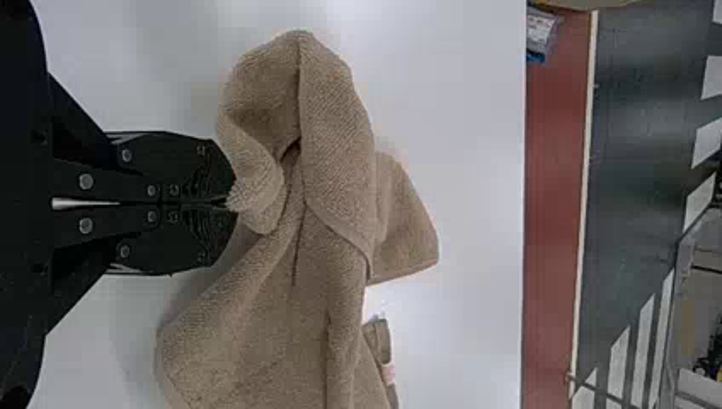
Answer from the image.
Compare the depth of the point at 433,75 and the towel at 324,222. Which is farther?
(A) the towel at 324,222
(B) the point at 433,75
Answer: B
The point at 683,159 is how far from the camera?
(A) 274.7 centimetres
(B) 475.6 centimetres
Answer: B
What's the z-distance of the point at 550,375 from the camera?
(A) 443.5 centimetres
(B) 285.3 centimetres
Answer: B
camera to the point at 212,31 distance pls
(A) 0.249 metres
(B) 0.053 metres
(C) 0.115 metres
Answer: A
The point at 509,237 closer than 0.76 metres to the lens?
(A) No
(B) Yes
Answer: B
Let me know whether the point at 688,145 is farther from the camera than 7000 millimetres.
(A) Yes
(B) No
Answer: B
